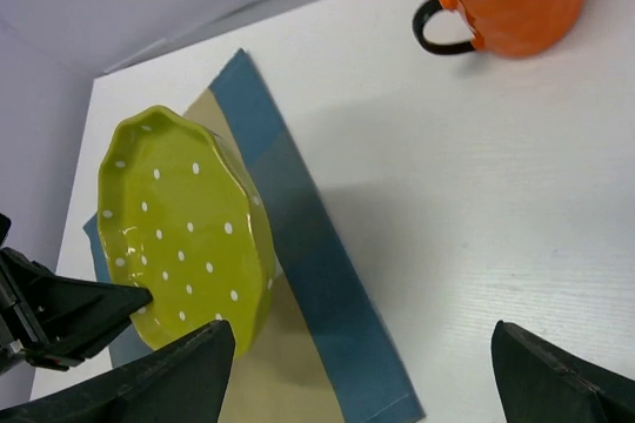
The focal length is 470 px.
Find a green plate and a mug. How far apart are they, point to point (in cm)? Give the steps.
Green plate: at (181, 219), depth ≈ 34.4 cm
Mug: at (516, 20), depth ≈ 31.4 cm
Gap in the image plane ≈ 27.5 cm
Depth gap = 34.4 - 31.4 = 3.0 cm
Total distance = sqrt(gap in the image plane^2 + depth gap^2) = sqrt(27.5^2 + 3.0^2) = 27.7 cm
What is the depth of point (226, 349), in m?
0.14
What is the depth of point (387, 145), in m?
0.41
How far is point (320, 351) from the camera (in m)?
0.41
